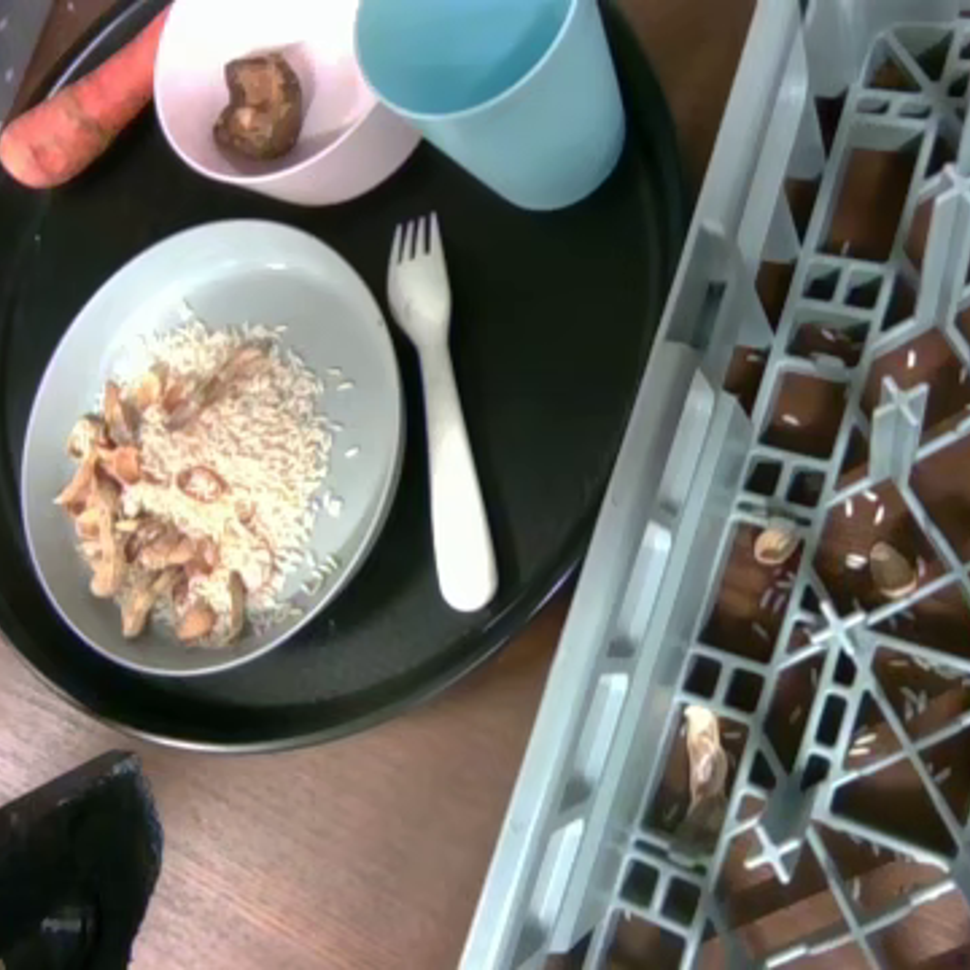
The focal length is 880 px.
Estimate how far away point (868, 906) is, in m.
0.259
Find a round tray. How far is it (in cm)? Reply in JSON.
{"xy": [559, 273], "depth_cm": 33.4}
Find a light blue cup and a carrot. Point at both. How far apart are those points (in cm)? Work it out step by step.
Light blue cup: pixel (486, 68), depth ≈ 31.8 cm
Carrot: pixel (63, 133), depth ≈ 40.4 cm
Offset across the image ≈ 20.6 cm
Depth offset = 40.4 − 31.8 = 8.6 cm
Total distance = √(offset across the image² + depth offset²) = √(20.6² + 8.6²) = 22.3 cm
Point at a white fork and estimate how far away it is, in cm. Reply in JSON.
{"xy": [421, 300], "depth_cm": 33.8}
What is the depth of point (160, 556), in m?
0.354
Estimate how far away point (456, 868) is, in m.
0.306
